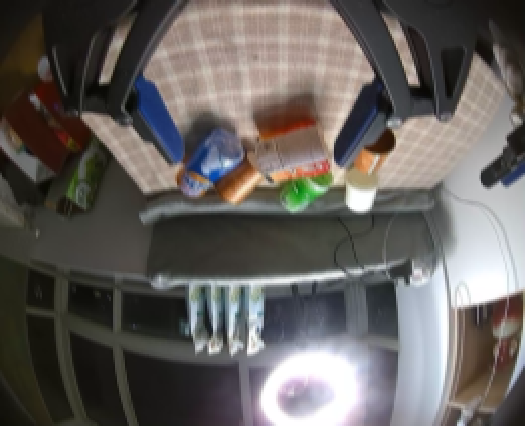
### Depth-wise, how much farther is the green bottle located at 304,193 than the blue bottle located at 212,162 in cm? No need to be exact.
10 cm

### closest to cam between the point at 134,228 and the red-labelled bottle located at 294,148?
The red-labelled bottle located at 294,148

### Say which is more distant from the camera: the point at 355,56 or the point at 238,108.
The point at 238,108

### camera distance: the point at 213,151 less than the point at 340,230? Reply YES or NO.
YES

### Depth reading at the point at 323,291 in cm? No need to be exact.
115 cm

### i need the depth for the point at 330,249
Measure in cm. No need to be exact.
45 cm

